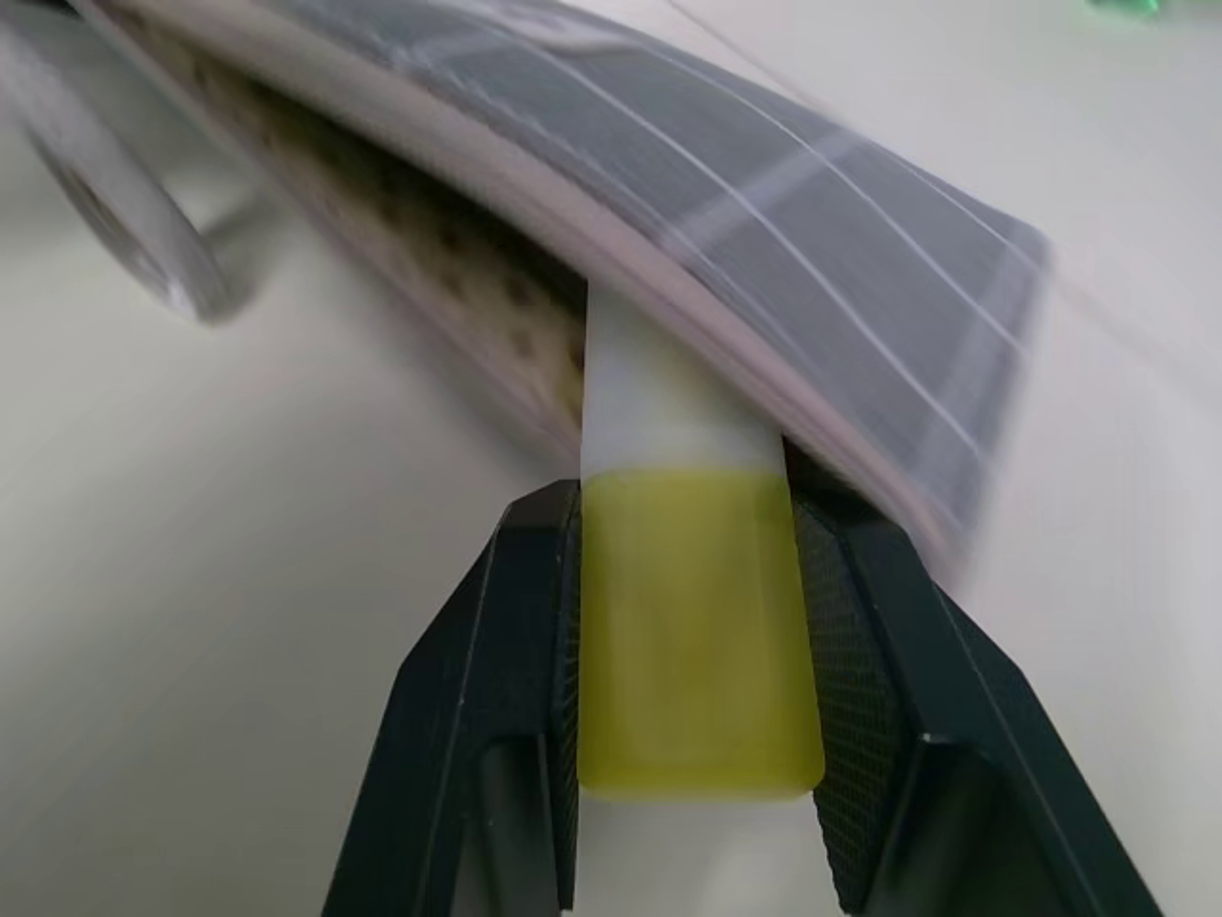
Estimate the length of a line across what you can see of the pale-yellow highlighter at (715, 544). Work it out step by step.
Physical size ≈ 2.4 cm
Edge pixels: (583, 544), (797, 544)
Size in the image = 797 − 583 = 214 px
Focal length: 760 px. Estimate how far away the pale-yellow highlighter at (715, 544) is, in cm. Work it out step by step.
Depth = focal length × physical size ÷ size in the image = 760 × 2.4 ÷ 214 = 8.5 cm
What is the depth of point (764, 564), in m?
0.082
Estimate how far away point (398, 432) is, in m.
0.147
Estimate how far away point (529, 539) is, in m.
0.079
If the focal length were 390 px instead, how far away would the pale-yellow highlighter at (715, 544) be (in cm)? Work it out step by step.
Depth = focal length × physical size ÷ size in the image = 390 × 2.4 ÷ 214 = 4.4 cm
